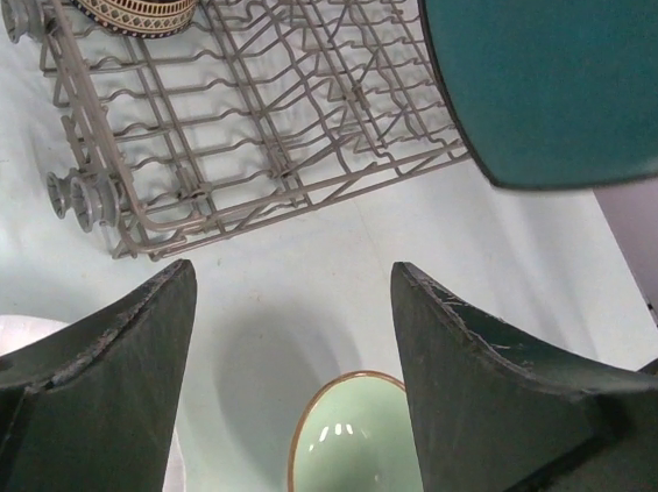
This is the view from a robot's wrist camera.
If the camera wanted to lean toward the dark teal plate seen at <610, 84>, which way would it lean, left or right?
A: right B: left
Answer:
A
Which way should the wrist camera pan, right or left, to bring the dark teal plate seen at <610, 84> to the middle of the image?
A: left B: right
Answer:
B
